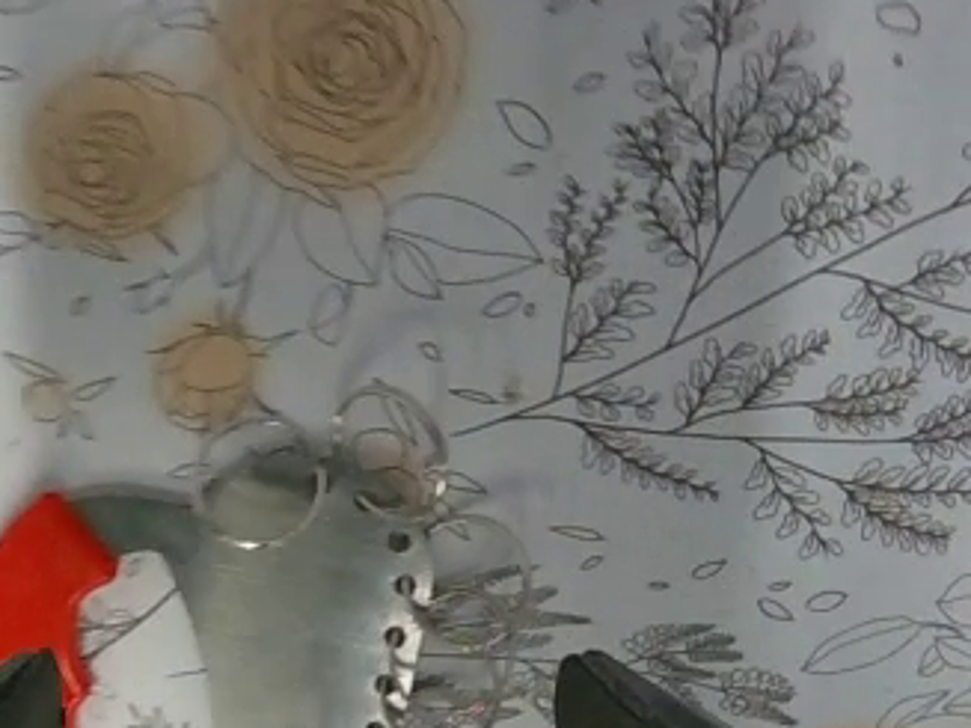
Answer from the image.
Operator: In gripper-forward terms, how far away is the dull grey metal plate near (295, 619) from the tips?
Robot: 4.4 centimeters
